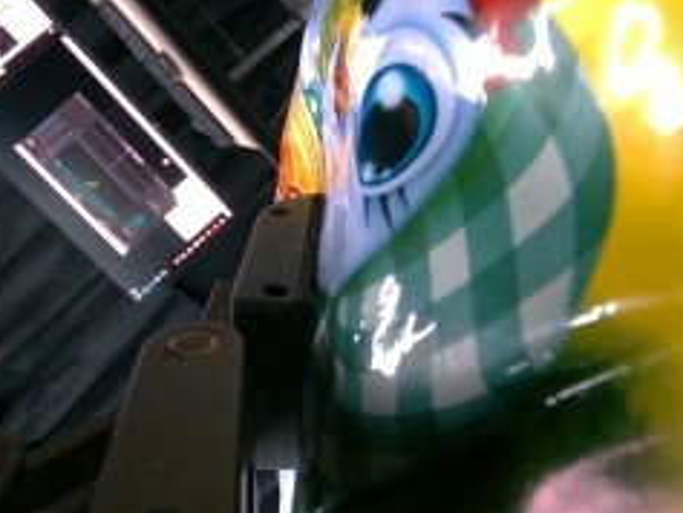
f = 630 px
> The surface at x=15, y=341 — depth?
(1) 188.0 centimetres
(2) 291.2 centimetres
(1)
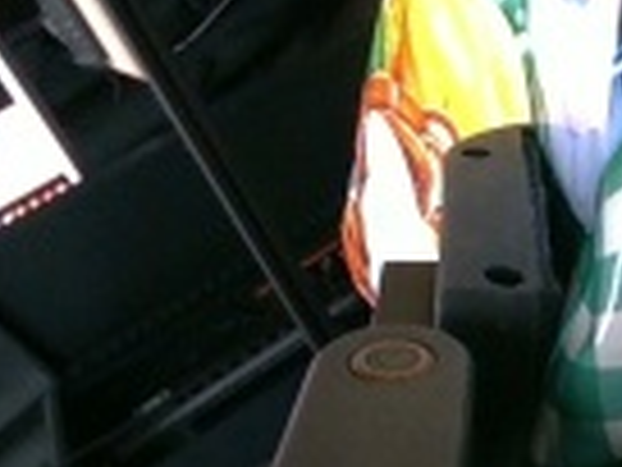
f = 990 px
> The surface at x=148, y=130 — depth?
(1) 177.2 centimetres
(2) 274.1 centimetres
(1)
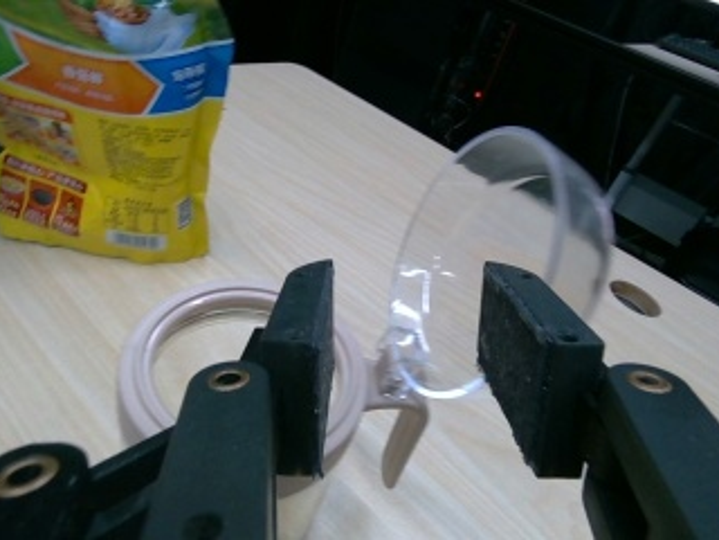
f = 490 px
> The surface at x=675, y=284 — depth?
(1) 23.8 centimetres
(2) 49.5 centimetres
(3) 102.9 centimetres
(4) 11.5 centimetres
(2)
